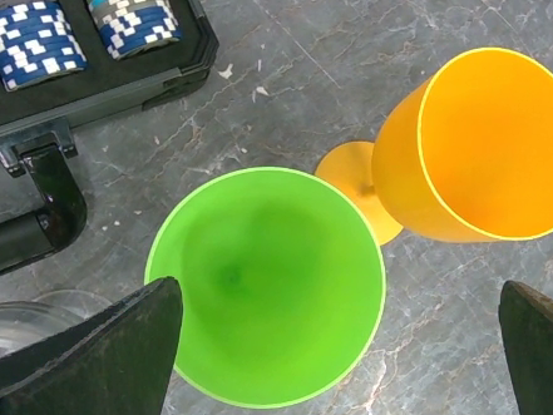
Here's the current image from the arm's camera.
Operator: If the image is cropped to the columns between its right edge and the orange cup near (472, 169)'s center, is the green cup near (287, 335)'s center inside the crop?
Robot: no
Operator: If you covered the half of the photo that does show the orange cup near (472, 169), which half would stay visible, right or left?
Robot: left
